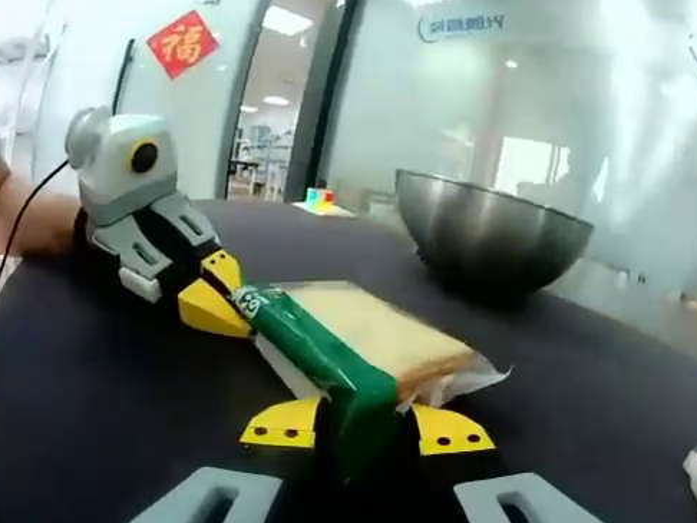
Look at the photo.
Prompt: How far away from the viewer does the surface at x=604, y=356 sit?
Response: 22.9 centimeters

Prompt: How big is the depth gap between the surface at x=263, y=103 and the surface at x=572, y=417?
Response: 145.8 centimeters

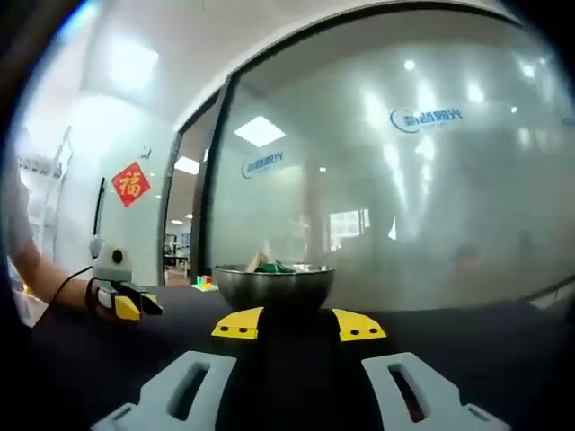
Prompt: How far away from the viewer does the surface at x=274, y=149 sit?
Response: 73.5 centimeters

Prompt: How big is the depth gap between the surface at x=201, y=93 and the surface at x=253, y=108?
Response: 54.9 centimeters

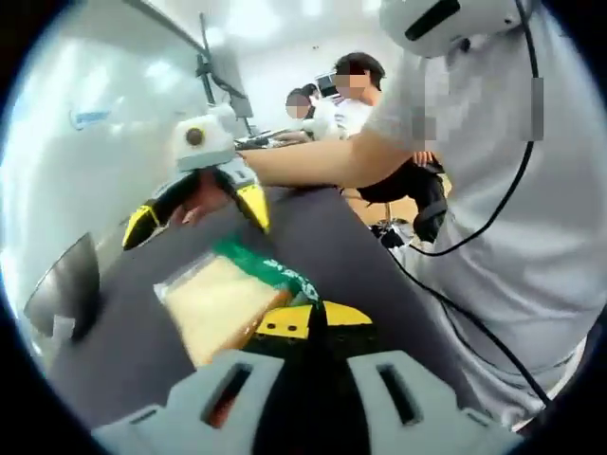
Prompt: How far away from the viewer does the surface at x=255, y=188 sit?
Response: 19.5 centimeters

Prompt: How big is the depth gap between the surface at x=339, y=292 and the surface at x=429, y=338?
Response: 5.7 centimeters

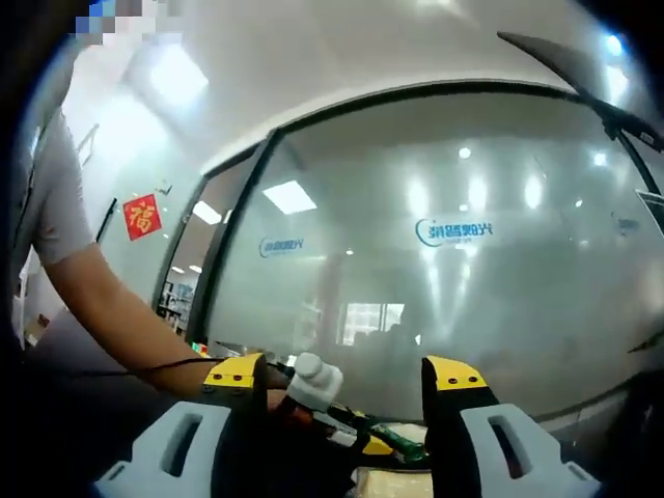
Prompt: How far away from the viewer does the surface at x=327, y=358 sit?
Response: 59.3 centimeters

